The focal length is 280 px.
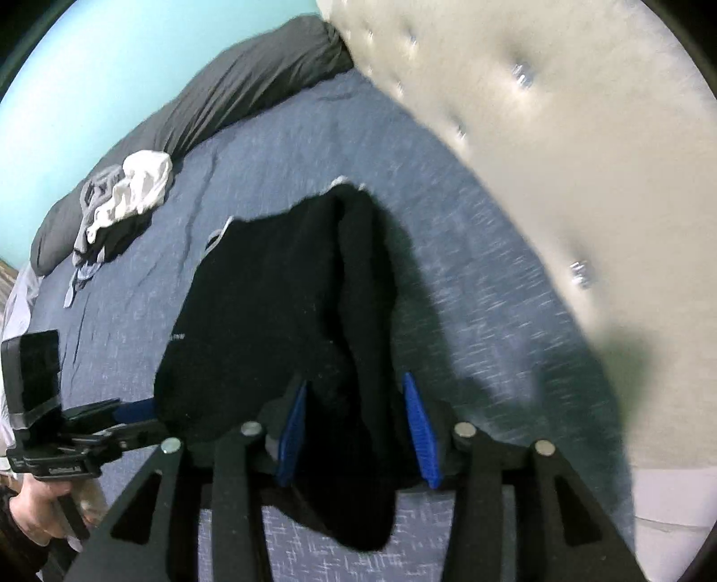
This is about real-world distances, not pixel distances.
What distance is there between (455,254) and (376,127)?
26.7 centimetres

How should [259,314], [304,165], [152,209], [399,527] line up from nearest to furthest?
1. [399,527]
2. [259,314]
3. [304,165]
4. [152,209]

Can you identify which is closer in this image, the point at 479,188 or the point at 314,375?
the point at 314,375

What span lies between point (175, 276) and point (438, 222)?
374 millimetres

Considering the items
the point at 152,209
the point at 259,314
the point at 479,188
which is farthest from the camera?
the point at 152,209

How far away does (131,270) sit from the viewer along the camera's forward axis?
16.87 inches

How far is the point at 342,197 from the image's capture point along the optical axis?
222 millimetres

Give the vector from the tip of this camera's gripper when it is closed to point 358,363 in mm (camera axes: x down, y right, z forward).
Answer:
(-8, -1, 12)

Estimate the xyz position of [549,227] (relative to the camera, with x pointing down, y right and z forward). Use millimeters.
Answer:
(-60, 142, 163)

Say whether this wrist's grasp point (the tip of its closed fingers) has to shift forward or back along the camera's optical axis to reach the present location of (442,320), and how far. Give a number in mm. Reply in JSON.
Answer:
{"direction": "forward", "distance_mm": 55}

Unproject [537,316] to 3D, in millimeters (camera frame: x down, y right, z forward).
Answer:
(6, 119, 156)

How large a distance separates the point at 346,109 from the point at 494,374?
486 mm

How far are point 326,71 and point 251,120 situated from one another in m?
0.24

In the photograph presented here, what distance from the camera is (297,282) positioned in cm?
17.5

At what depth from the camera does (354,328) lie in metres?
0.15

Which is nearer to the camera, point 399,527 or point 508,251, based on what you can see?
point 399,527

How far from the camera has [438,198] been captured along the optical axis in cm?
23.6

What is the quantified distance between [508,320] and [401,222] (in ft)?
0.42

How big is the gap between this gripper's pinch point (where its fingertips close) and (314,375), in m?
0.02

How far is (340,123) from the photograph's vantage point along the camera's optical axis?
1.275ft

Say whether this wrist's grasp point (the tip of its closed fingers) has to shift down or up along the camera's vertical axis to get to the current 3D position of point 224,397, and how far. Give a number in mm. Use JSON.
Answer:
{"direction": "down", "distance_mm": 22}

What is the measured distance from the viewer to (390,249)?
0.755 ft

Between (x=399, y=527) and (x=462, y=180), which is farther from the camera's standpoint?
(x=462, y=180)

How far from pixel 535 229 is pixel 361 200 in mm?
145

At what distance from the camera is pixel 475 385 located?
0.513 ft

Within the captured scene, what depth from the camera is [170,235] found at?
1.412ft

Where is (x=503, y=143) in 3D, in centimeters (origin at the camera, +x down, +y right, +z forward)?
(-13.4, 11.8, 17.2)
